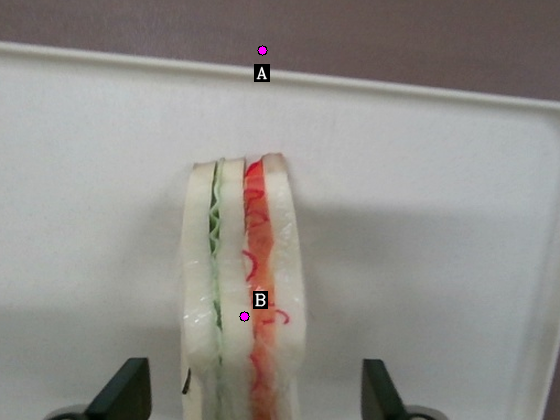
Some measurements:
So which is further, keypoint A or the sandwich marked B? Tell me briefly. Probably keypoint A.
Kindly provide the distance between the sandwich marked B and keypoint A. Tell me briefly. 131 mm
